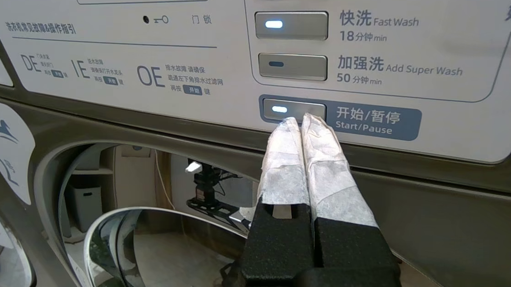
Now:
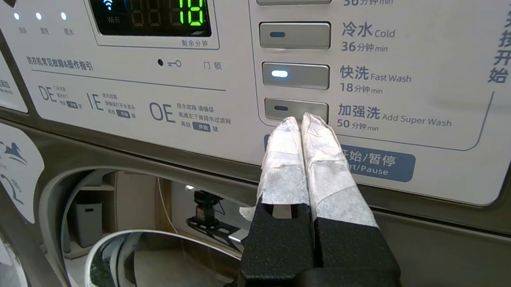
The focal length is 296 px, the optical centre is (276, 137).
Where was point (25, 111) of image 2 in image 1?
[10, 84]
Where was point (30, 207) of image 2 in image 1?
[25, 187]
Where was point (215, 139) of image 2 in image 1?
[208, 103]
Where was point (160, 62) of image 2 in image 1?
[145, 19]
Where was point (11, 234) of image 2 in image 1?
[10, 217]
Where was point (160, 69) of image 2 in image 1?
[146, 28]
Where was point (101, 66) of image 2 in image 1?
[83, 28]
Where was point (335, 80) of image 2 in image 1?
[335, 28]
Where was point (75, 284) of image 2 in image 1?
[75, 264]
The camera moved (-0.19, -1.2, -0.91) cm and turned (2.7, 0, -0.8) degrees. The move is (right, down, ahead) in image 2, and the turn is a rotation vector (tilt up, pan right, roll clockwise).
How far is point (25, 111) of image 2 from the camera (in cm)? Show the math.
In image 1: (10, 84)
Lens distortion: small
With the camera's turn undone = (10, 84) rotated by (-2.7, 0, 0.8) degrees = (13, 95)
Parallax in y = 95 - 111 = -16 px
Pixels from centre = 95 - 137 = -42 px
Depth = (focal length * move down - pixels from centre * move ahead) / parallax = (296 * (-1.2) - (-42) * (-0.91)) / (-16) = (-355.2 - 38.22) / (-16) = -393.42 / (-16) = 24.6 cm
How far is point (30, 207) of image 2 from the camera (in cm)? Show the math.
In image 1: (25, 187)
Lens distortion: small
With the camera's turn undone = (25, 187) rotated by (-2.7, 0, 0.8) degrees = (22, 198)
Parallax in y = 198 - 207 = -9 px, too small to triangulate
Depth ~ 34.5 cm
